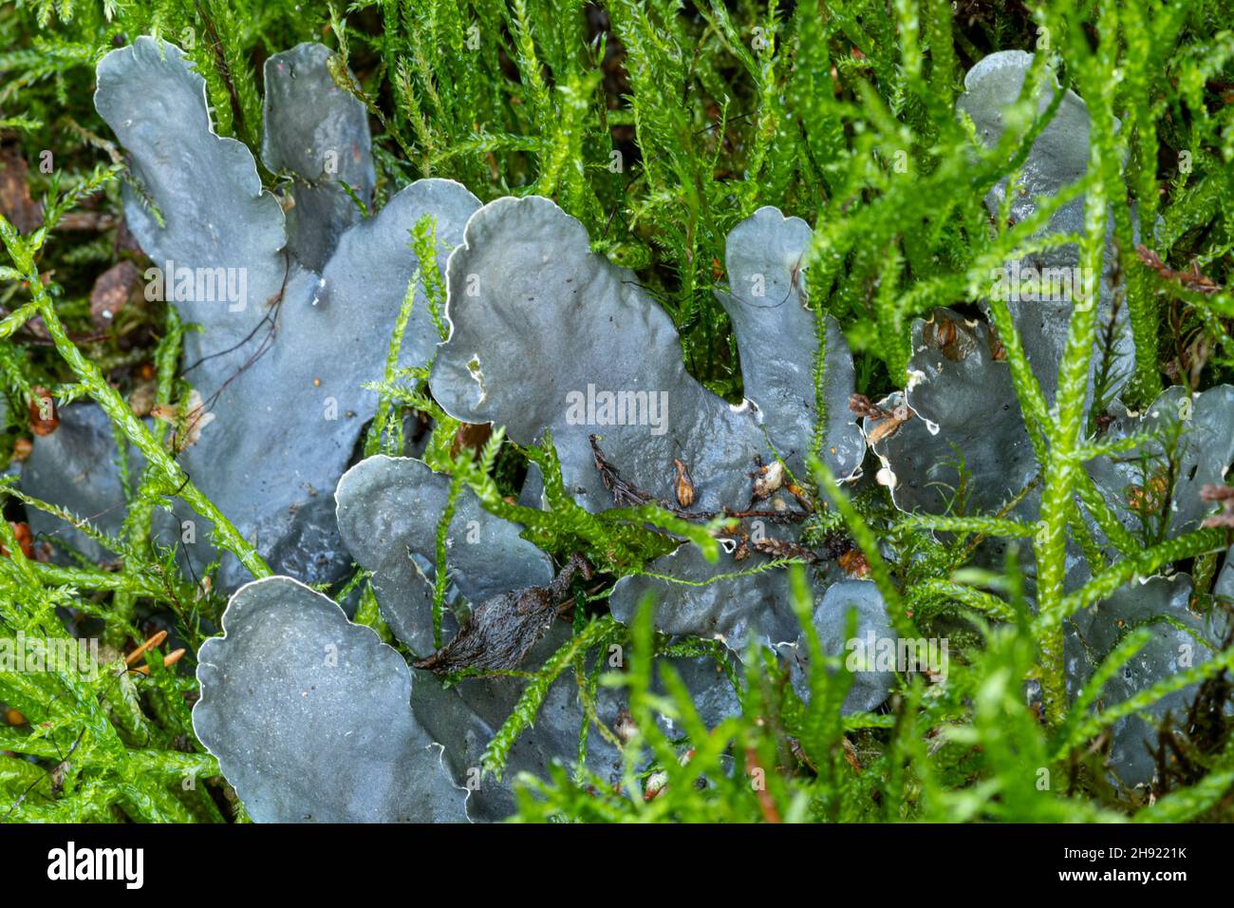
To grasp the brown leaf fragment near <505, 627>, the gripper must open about 0.8 centimeters.
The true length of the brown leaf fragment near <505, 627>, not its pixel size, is 2.1 centimeters.
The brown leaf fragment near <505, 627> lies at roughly 17.4 centimeters from the camera.
